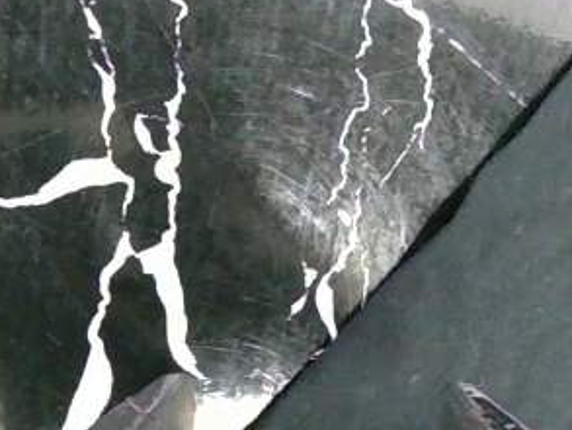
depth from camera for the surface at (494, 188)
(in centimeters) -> 16.2 cm
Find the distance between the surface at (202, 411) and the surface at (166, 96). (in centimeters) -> 6.2 cm
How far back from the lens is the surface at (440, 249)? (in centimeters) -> 16.1 cm
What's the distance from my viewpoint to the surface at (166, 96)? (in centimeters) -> 13.8 cm
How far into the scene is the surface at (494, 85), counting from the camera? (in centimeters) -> 15.8 cm
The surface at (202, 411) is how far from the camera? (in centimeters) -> 15.3 cm
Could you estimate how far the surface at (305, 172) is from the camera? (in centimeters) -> 14.9 cm
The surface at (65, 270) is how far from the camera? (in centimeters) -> 13.9 cm
